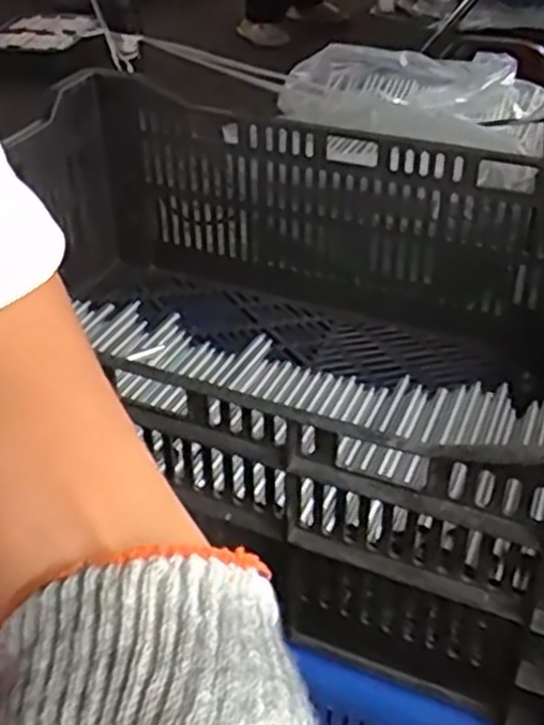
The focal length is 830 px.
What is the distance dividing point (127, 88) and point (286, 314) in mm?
292

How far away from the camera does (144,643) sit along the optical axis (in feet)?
0.59

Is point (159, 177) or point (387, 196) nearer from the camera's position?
point (387, 196)

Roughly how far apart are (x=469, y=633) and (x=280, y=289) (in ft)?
1.55

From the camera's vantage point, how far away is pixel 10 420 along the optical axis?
240mm

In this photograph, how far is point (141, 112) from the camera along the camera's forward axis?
0.85 metres

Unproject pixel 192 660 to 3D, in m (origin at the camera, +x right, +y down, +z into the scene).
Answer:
(-0.016, 0.060, 0.176)

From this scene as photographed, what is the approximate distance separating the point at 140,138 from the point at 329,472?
527 mm

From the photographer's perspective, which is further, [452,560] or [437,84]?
[437,84]

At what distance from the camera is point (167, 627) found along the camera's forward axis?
0.599ft

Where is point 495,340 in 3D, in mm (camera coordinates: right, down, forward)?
(224, -23, 837)

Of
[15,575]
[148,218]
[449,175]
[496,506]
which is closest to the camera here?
[15,575]

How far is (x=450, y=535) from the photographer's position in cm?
49.7

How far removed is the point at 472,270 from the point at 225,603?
26.55 inches

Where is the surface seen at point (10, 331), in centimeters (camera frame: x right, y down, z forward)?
(-8.5, -1.0, 26.8)

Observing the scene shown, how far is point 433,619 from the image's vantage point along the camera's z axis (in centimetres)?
53.6

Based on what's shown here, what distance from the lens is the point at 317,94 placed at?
3.852ft

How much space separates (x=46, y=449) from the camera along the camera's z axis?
23.1cm

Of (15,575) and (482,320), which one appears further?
(482,320)

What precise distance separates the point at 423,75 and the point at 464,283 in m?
0.58

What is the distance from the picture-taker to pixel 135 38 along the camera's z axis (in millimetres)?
1145

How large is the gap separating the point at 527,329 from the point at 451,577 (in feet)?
1.28

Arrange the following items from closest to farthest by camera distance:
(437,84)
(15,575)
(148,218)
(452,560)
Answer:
(15,575), (452,560), (148,218), (437,84)
